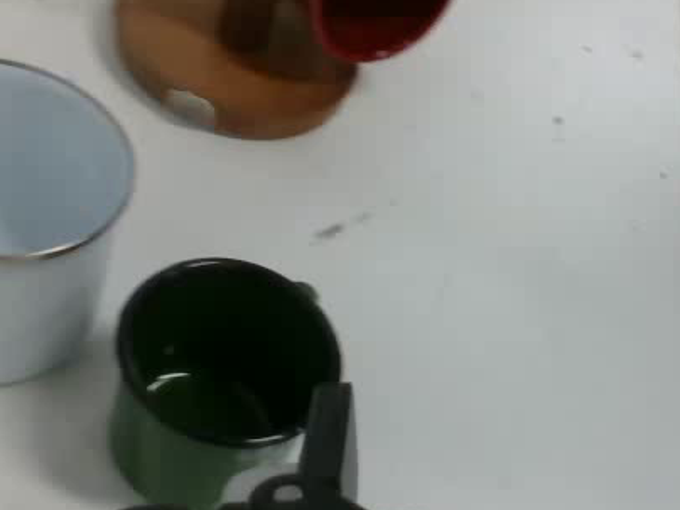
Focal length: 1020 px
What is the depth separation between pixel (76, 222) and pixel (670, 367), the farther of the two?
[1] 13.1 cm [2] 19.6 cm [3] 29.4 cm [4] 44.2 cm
1
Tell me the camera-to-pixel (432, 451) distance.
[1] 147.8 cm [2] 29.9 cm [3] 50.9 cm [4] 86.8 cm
3
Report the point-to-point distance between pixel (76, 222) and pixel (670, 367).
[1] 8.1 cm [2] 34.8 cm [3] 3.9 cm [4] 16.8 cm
2
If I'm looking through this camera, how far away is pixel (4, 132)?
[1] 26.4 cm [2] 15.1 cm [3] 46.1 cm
3
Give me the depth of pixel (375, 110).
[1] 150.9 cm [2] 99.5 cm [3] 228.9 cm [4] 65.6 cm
4
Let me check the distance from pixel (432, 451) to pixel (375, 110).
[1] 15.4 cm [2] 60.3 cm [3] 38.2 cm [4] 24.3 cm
4
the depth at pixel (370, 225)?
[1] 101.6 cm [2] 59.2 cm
2
